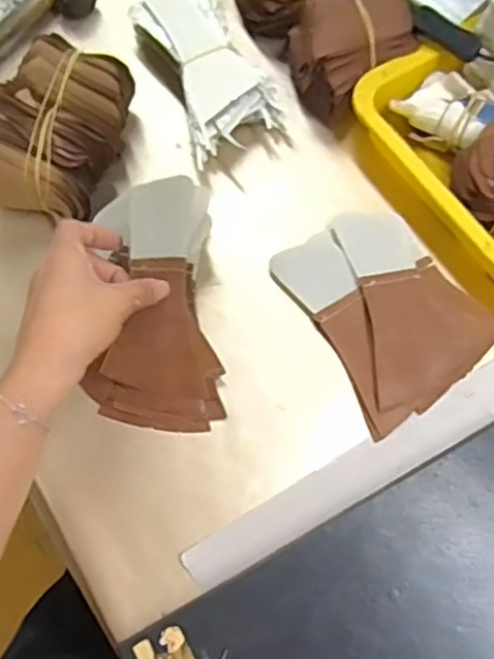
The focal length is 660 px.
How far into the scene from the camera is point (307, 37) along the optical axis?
0.560m

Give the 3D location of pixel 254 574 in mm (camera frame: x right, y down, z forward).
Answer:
(5, 155, 410)

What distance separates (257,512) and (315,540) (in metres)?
0.049

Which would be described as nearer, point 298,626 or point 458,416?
point 298,626

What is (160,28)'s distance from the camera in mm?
587

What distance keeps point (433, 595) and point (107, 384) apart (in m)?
0.262

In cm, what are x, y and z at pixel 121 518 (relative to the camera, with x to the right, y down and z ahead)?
(-8.6, 12.9, 44.4)

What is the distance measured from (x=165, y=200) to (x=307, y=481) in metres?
0.222

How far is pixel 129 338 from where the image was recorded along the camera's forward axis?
0.474 m

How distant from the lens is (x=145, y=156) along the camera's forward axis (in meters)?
0.575

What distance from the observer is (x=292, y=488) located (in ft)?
1.497

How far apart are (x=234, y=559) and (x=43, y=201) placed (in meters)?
0.306

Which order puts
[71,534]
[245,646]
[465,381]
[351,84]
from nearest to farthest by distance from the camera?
[245,646] < [71,534] < [465,381] < [351,84]

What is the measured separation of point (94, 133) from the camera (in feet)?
1.708

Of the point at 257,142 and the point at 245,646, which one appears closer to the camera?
the point at 245,646

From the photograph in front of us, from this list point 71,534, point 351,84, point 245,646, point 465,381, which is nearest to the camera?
point 245,646

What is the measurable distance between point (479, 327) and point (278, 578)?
23.7 centimetres

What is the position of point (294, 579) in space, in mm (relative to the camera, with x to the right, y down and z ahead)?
(30, 158, 408)

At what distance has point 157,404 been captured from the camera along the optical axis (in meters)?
0.473

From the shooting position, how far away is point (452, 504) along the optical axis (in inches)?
16.79

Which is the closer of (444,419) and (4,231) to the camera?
(444,419)

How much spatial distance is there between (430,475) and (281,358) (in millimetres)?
136

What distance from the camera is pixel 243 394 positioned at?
48.5cm
